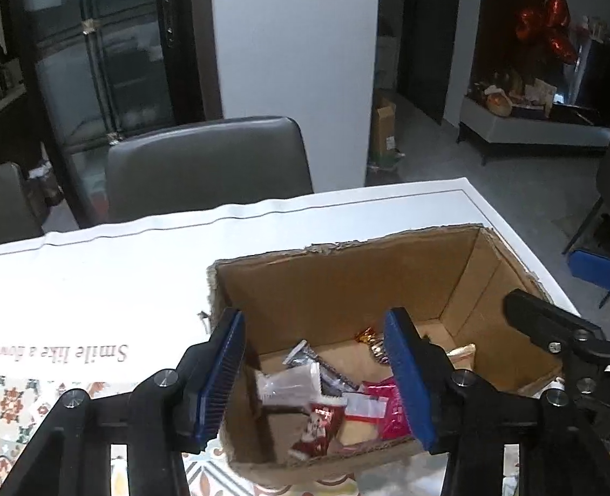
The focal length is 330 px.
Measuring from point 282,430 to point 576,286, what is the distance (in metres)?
1.688

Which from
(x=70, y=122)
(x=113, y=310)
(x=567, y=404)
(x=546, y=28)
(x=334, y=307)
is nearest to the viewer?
(x=567, y=404)

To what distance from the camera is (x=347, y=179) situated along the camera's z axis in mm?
1498

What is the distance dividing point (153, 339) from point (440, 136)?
254.4 centimetres

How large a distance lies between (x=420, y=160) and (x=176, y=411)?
225.7cm

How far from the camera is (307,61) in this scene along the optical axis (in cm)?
108.6

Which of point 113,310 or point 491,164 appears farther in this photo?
point 491,164

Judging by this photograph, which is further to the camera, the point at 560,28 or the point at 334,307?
the point at 560,28

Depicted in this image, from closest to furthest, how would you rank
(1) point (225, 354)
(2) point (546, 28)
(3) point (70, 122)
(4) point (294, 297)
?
(1) point (225, 354), (4) point (294, 297), (3) point (70, 122), (2) point (546, 28)

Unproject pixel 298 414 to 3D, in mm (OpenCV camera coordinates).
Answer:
(-7, 158, 289)

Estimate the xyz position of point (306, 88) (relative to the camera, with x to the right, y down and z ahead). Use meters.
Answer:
(0.004, -0.605, 1.161)

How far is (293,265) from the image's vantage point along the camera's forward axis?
24.7 cm

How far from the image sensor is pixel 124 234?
492 mm

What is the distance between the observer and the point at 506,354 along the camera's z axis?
24.9 cm

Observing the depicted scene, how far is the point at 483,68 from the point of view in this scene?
190.5 centimetres

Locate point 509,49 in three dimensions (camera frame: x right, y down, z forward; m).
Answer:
(1.514, -1.449, 1.789)

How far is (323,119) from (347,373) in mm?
1141

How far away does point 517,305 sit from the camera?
0.125 metres

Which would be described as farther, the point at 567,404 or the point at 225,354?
the point at 225,354

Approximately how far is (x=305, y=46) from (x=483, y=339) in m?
1.130

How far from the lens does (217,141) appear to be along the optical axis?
0.541 meters

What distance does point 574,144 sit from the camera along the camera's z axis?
2046mm

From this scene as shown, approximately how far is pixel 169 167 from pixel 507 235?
0.587 meters
